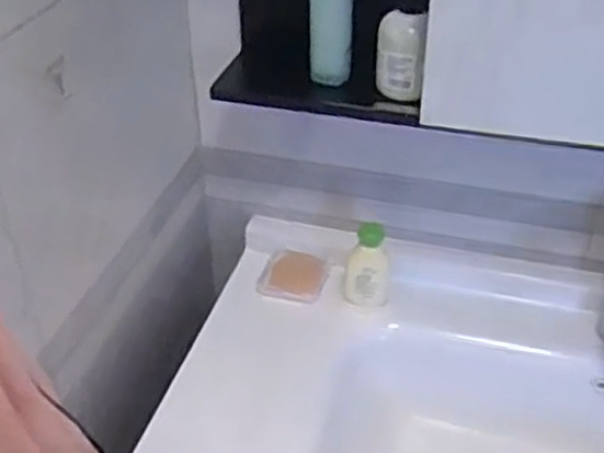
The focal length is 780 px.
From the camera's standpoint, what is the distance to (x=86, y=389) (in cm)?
87.6

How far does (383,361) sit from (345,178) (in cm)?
24.5

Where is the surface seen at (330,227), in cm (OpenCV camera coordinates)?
(3.9, 0.1, 107.0)

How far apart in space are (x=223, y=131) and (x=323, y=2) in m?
0.276

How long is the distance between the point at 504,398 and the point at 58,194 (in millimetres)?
613

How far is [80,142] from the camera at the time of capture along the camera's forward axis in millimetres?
792

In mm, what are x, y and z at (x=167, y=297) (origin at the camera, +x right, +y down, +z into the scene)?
(-183, 97, 1066)

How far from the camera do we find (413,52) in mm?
813

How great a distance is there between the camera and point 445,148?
989 mm

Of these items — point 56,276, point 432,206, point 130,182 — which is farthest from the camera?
point 432,206

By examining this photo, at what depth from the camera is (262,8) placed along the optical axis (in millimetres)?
889

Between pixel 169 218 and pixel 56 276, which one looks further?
pixel 169 218

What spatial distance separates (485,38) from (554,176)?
27.9 cm

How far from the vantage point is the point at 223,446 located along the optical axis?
2.898ft

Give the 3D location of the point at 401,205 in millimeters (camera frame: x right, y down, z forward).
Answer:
(131, -27, 1025)

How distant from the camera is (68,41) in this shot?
752 millimetres

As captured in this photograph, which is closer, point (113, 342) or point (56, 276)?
point (56, 276)

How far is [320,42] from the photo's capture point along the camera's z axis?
0.855 meters

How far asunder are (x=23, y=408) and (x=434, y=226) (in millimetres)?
558

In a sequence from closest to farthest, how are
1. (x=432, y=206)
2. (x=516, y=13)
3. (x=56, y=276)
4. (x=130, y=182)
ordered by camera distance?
(x=516, y=13) → (x=56, y=276) → (x=130, y=182) → (x=432, y=206)

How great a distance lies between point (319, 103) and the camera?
0.891 m

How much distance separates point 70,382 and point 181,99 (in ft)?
1.251
